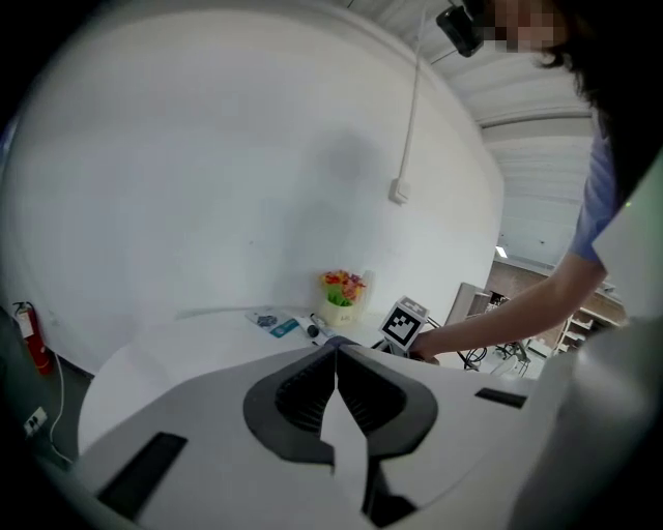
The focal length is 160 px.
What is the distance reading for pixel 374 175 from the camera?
0.573 metres

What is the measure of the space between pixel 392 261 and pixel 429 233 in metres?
0.314

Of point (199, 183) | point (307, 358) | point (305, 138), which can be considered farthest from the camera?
point (305, 138)

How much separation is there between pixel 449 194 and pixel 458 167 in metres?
0.263

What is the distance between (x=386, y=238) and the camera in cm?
67.4

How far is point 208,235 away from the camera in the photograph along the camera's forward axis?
0.405 m

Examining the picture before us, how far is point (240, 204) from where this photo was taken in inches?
16.66

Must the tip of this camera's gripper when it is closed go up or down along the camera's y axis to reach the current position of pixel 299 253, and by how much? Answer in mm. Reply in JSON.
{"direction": "up", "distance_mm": 105}

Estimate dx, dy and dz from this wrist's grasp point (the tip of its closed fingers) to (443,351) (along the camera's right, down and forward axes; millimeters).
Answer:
(190, 97, 118)

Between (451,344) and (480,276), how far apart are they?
5.905 ft

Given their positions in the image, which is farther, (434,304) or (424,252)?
(434,304)

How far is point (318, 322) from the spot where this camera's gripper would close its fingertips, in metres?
0.418

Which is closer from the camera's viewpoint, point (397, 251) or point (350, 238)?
point (350, 238)

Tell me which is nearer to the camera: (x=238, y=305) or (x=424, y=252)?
(x=238, y=305)

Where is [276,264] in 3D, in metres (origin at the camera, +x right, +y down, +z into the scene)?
(-0.196, -0.011, 0.514)

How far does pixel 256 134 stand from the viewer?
378 millimetres

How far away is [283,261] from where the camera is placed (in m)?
0.522

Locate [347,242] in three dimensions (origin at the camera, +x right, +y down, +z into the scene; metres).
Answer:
(0.054, -0.098, 0.602)

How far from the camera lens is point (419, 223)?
2.414ft

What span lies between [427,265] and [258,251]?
88.1 cm

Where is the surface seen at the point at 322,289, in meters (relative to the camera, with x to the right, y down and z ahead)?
(-0.040, 0.079, 0.563)

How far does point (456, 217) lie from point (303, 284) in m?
1.077

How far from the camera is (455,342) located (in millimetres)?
214

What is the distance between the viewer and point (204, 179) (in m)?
0.358

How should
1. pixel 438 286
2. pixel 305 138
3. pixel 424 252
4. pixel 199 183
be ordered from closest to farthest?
pixel 199 183, pixel 305 138, pixel 424 252, pixel 438 286

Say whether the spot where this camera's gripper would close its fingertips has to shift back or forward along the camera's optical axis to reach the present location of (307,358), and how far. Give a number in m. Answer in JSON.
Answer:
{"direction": "back", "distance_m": 0.025}

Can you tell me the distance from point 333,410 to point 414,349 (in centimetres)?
19.2
